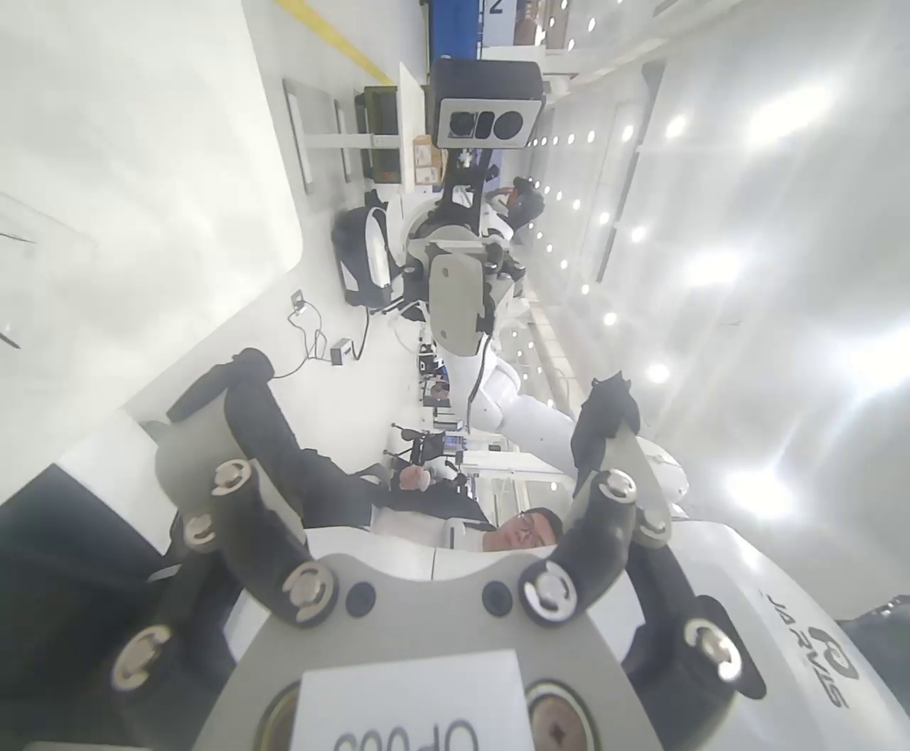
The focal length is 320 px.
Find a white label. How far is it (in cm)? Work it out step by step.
Position in the image: (463, 702)
Edges: (299, 700), (525, 700)
Size in pixels = 525 - 299 = 226 px
True size ≈ 3.3 cm
Depth = focal length × true size / size in pixels = 320 × 3.3 / 226 = 4.7 cm
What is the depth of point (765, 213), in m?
3.452
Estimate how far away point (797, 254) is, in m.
3.217
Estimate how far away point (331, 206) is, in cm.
213.5
